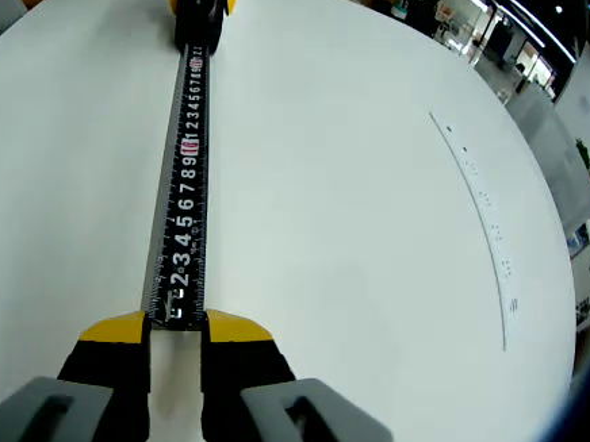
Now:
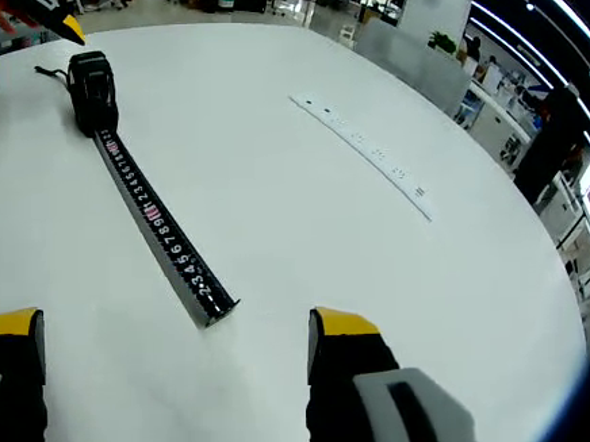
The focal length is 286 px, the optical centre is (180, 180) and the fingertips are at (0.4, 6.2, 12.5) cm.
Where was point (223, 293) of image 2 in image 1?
[198, 299]
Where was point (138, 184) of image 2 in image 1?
[197, 110]
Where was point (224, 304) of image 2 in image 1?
[189, 314]
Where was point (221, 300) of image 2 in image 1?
[189, 306]
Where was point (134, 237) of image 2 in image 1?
[153, 166]
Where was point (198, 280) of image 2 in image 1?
[182, 260]
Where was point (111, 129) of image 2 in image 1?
[206, 48]
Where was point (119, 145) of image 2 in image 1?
[205, 65]
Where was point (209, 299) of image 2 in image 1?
[175, 294]
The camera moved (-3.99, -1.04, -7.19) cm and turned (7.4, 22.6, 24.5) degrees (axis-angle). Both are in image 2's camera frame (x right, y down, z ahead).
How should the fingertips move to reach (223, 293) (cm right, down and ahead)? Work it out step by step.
Match in image 1: (198, 299)
Lens distortion: small
Corrected for the turn = (198, 299) rotated by (-7.4, -22.6, -24.5) degrees = (145, 352)
Shift in x = 145 - 223 = -78 px
Pixels from centre = 145 - 180 = -35 px
Depth = (focal length · move right - pixels from centre · move ahead) / shift = (286 · (-3.99) - (-35) · (-7.19)) / (-78) = (-1141.14 - 251.65) / (-78) = -1392.79 / (-78) = 17.9 cm
Right of the camera ≈ 2.9 cm
Down from the camera ≈ 7.6 cm
Offset = (right, down, depth) - fingertips = (2.9, 7.6, 17.9) - (0.4, 6.2, 12.5) = (2.5, 1.4, 5.4) cm
Would closing now pinch that exact spot? no
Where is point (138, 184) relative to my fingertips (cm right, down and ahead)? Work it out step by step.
Match in image 1: (197, 110)
Lens distortion: small
Corrected for the turn = (197, 110) rotated by (-7.4, -22.6, -24.5) degrees = (60, 168)
Shift in x = 60 - 138 = -78 px
Pixels from centre = 60 - 180 = -120 px
Depth = (focal length · move right - pixels from centre · move ahead) / shift = (286 · (-3.99) - (-120) · (-7.19)) / (-78) = (-1141.14 - 862.8) / (-78) = -2003.94 / (-78) = 25.7 cm
Right of the camera = (x - centre x) · depth / focal length = (138 - 180) · 25.7 / 286 = -3.8 cm
Down from the camera = (y - centre y) · depth / focal length = (184 - 180) · 25.7 / 286 = 0.4 cm
Offset = (right, down, depth) - fingertips = (-3.8, 0.4, 25.7) - (0.4, 6.2, 12.5) = (-4.2, -5.8, 13.2) cm
Would closing now pinch that exact spot? no
